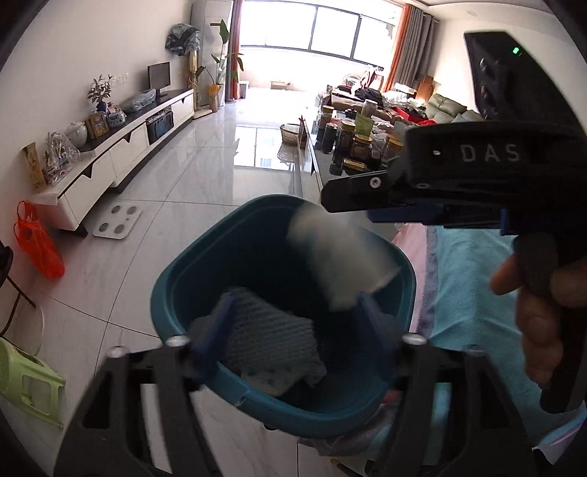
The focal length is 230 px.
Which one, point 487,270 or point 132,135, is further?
point 132,135

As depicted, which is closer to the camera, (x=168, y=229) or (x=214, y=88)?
(x=168, y=229)

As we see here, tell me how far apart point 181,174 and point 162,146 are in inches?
24.75

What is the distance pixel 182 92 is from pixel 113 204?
1523 mm

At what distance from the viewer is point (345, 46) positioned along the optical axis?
10.938 feet

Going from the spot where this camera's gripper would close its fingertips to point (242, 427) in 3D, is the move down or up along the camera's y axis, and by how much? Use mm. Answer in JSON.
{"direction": "down", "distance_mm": 549}

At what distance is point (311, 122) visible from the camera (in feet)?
4.278

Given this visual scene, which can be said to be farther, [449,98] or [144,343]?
[449,98]

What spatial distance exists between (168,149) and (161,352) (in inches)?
84.29

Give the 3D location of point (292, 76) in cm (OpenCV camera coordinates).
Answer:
(-6.0, -330.7, 378.6)

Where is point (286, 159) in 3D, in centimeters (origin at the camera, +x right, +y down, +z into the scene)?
(-7.7, -63.0, 174.6)

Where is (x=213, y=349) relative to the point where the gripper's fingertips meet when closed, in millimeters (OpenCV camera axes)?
(-33, 10, -53)

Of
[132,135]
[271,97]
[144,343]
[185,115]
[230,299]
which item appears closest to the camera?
[230,299]

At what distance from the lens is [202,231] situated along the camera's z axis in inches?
42.20

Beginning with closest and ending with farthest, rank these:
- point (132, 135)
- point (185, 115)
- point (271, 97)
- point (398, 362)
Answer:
point (398, 362) < point (132, 135) < point (185, 115) < point (271, 97)

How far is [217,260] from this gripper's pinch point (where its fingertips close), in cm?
10.1

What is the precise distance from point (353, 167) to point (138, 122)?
5.117 ft

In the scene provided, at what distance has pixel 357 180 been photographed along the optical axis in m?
0.105

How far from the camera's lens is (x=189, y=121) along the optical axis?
217.4 centimetres

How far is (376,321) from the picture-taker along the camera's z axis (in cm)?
9.3

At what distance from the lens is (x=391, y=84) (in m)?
2.724

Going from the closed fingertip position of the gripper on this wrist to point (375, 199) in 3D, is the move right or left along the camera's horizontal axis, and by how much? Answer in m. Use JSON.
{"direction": "right", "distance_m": 0.037}

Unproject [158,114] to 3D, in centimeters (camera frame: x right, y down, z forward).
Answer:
(-118.6, -106.1, 146.5)

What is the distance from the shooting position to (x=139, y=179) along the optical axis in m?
1.322

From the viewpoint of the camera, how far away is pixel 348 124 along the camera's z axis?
93.2 cm

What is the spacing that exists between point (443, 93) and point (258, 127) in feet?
8.913

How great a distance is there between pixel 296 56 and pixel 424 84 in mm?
2599
